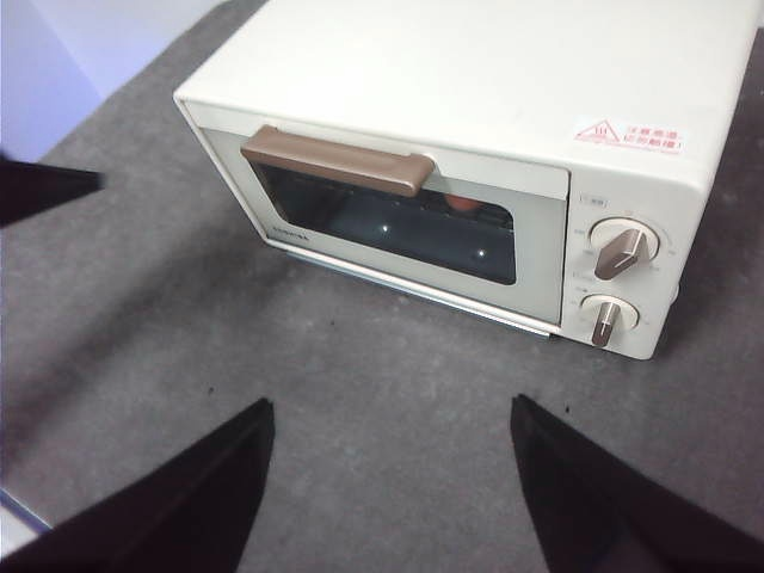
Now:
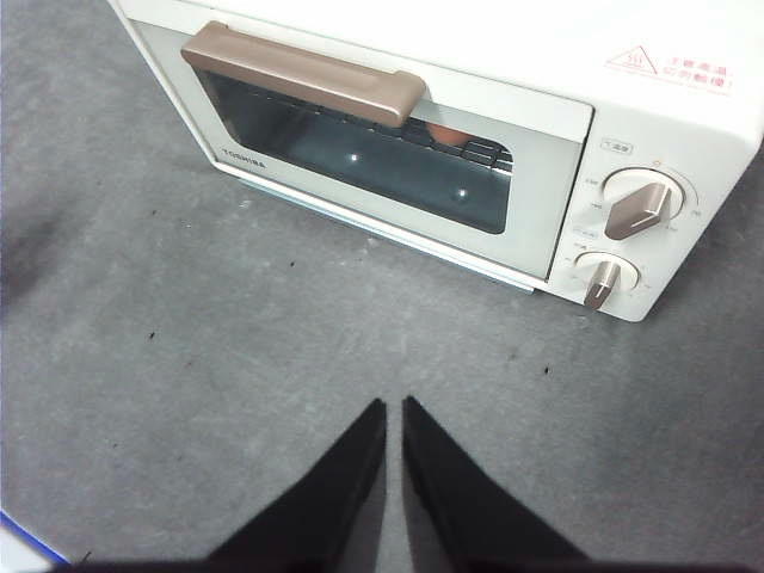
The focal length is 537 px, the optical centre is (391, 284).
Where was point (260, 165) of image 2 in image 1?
[305, 239]
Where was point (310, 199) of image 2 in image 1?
[348, 265]
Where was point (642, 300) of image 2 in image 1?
[646, 337]
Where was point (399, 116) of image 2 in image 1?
[413, 188]
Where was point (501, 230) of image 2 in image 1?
[513, 281]
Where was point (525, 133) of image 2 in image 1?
[519, 195]
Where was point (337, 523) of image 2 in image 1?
on the gripper
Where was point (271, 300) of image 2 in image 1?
[315, 355]
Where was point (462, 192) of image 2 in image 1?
[481, 252]
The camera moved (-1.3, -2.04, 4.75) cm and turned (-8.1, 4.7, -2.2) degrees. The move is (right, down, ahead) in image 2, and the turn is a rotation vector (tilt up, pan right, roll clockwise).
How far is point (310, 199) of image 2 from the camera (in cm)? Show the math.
Same point in image 1: (348, 265)
Lens distortion: small
With the camera's turn undone = (348, 265) rotated by (8.1, -4.7, 2.2) degrees = (304, 185)
Disparity in y = 185 - 199 = -14 px
Pixels from centre = 185 - 284 = -99 px
Depth = (focal length * move down - pixels from centre * move ahead) / disparity = (537 * (-2.04) - (-99) * 4.75) / (-14) = (-1095.48 - (-470.25)) / (-14) = -625.23 / (-14) = 44.7 cm
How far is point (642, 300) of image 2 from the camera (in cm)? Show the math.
Same point in image 1: (646, 337)
Lens distortion: small
With the camera's turn undone = (646, 337) rotated by (8.1, -4.7, 2.2) degrees = (592, 269)
Disparity in x = 592 - 642 = -50 px
Pixels from centre = 592 - 391 = 201 px
Depth = (focal length * move right - pixels from centre * move ahead) / disparity = (537 * (-1.3) - 201 * 4.75) / (-50) = (-698.1 - 954.75) / (-50) = -1652.85 / (-50) = 33.1 cm
